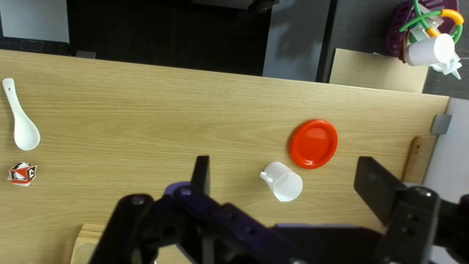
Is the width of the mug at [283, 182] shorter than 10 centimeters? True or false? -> true
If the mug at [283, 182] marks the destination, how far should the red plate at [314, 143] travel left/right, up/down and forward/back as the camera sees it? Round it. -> left: 10 centimeters; down: 9 centimeters; back: 8 centimeters
